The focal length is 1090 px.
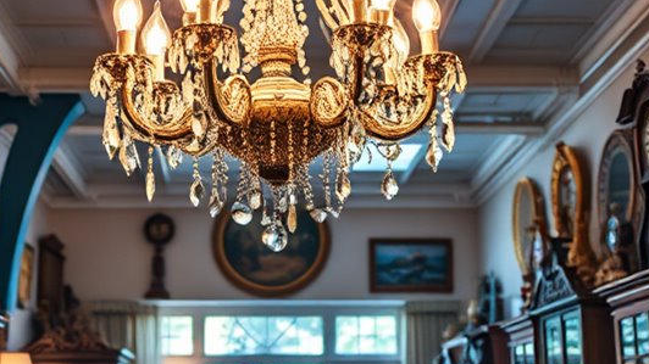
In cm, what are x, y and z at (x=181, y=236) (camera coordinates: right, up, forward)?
(-145, -55, 1094)

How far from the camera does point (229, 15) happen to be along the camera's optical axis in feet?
21.4

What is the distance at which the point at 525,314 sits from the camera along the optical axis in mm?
7366

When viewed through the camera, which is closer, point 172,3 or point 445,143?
point 445,143

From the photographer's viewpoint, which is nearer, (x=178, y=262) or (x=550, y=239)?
(x=550, y=239)

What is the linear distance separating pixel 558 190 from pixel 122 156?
4846 millimetres

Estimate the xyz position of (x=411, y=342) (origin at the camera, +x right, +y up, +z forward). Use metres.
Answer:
(0.87, -1.61, 10.92)

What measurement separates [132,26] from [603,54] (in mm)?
4155

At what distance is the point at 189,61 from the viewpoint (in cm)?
378

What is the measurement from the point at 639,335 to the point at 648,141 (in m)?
1.04

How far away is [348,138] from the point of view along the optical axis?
148 inches

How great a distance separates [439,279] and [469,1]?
16.9 feet

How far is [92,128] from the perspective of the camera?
324 inches

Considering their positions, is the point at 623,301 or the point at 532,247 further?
the point at 532,247

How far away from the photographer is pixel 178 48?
3.40 metres

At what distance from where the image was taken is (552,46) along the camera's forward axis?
23.8ft

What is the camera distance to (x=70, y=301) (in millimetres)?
10388

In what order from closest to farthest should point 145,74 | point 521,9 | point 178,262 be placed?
1. point 145,74
2. point 521,9
3. point 178,262

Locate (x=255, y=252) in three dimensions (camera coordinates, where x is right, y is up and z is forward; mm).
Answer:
(-695, -713, 10944)

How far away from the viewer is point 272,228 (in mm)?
3704

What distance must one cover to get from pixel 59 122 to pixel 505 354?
13.2ft

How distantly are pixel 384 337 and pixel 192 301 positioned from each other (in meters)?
2.08

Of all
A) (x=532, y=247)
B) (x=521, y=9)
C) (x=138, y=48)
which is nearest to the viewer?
(x=138, y=48)
